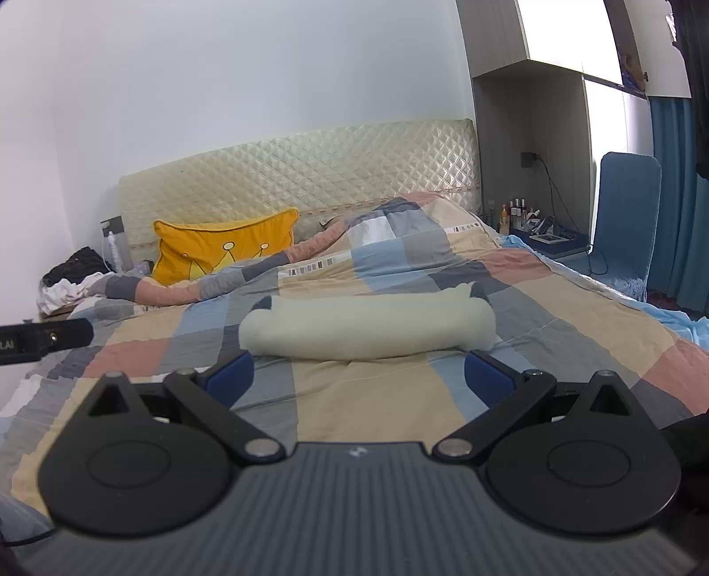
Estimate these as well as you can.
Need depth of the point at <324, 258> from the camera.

41.2 in

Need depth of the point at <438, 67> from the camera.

57.6 in

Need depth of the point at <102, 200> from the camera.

52.2 in

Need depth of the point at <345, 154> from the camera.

56.1 in

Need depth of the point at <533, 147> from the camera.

63.0 in

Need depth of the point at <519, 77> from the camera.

51.8 in

